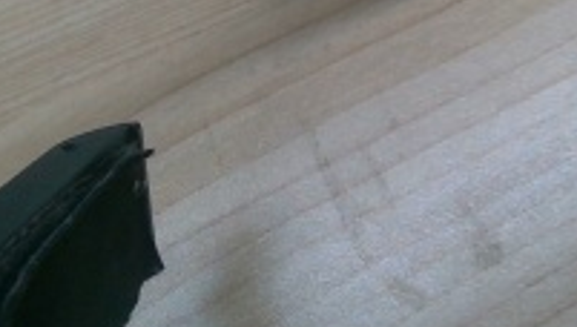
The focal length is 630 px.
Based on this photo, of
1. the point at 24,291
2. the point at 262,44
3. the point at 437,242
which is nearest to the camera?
the point at 24,291

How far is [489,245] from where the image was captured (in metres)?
0.115

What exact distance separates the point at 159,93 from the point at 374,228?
5.6 centimetres

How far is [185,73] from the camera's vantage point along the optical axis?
0.140 metres

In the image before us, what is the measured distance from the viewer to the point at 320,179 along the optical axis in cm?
12.6

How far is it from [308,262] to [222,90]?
42 millimetres

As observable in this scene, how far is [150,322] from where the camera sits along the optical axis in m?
0.125

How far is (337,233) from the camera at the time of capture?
0.122 m

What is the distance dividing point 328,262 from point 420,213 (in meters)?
0.020

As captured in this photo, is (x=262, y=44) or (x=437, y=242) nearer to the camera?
(x=437, y=242)

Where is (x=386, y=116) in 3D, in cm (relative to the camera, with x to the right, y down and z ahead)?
(2.0, -1.0, 12.8)

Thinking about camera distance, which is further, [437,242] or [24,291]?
[437,242]

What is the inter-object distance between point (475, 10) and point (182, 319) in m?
0.087

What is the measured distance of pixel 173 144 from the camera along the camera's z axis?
135 mm

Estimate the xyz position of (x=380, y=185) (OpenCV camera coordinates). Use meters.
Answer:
(0.018, 0.004, 0.123)

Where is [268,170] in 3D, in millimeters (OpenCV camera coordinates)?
(-4, 1, 129)

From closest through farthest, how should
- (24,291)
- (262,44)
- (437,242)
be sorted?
(24,291), (437,242), (262,44)

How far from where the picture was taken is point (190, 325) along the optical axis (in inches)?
4.84

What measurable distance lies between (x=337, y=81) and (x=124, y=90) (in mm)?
47

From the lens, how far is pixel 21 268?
66mm

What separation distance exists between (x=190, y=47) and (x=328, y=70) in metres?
0.032

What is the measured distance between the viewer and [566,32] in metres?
0.125

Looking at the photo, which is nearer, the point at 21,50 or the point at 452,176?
the point at 452,176
